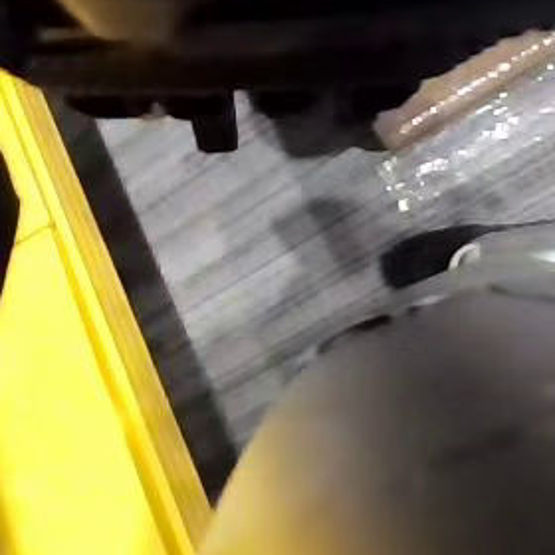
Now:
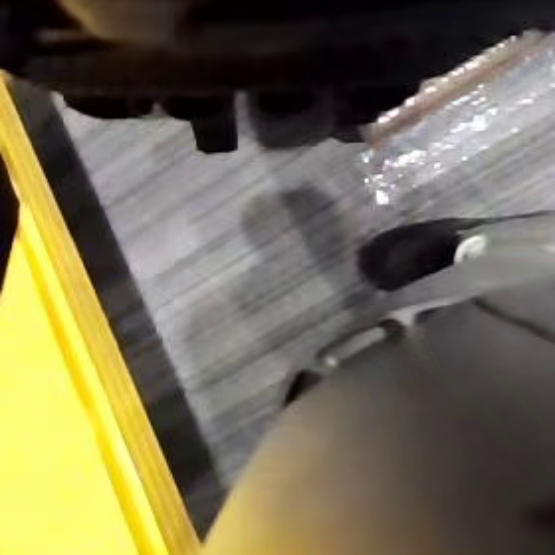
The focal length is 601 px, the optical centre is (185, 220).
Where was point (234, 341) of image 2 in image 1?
[260, 344]
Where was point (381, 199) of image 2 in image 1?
[404, 206]
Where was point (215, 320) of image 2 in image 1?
[241, 322]
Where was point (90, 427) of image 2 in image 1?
[119, 422]
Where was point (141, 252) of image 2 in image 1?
[171, 257]
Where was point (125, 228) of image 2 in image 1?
[157, 234]
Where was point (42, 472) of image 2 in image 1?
[75, 464]
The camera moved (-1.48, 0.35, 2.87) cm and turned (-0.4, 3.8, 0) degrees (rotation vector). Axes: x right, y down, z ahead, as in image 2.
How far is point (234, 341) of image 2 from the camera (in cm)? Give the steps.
Same point in image 1: (260, 344)
Lens distortion: small
With the camera's turn undone = (260, 344) rotated by (0.4, -3.8, 0) degrees = (220, 339)
Parallax in x = 220 − 234 = -14 px
Pixels from centre = 220 − 185 = 35 px
Depth = (focal length × move right − pixels from centre × move ahead) / parallax = (601 × (-1.48) − 35 × 2.87) / (-14) = (-889.48 − 100.45) / (-14) = -989.93 / (-14) = 70.7 cm
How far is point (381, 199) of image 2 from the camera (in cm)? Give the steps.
Same point in image 1: (404, 206)
Lens distortion: small
With the camera's turn undone = (404, 206) rotated by (0.4, -3.8, 0) degrees = (360, 202)
Parallax in x = 360 − 381 = -21 px
Pixels from centre = 360 − 185 = 175 px
Depth = (focal length × move right − pixels from centre × move ahead) / parallax = (601 × (-1.48) − 175 × 2.87) / (-21) = (-889.48 − 502.25) / (-21) = -1391.73 / (-21) = 66.3 cm
